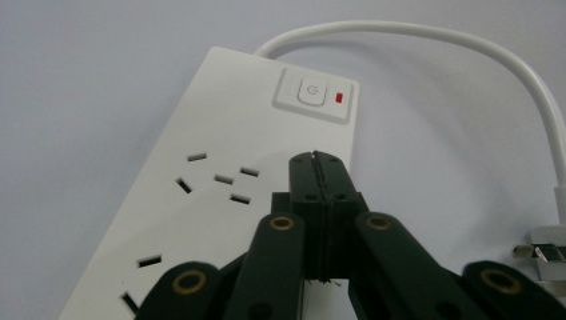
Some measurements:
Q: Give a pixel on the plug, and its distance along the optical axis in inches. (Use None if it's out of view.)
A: (x=543, y=258), 4.4 inches
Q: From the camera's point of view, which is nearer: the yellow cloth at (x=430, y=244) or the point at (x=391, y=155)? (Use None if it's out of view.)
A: None
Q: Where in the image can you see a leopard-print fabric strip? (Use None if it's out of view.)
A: None
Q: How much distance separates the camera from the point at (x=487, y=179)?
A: 6.3 inches
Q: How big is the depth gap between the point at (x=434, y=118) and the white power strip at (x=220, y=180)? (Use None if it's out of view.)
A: 2.3 inches
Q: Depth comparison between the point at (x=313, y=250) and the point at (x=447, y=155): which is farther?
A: The point at (x=447, y=155)
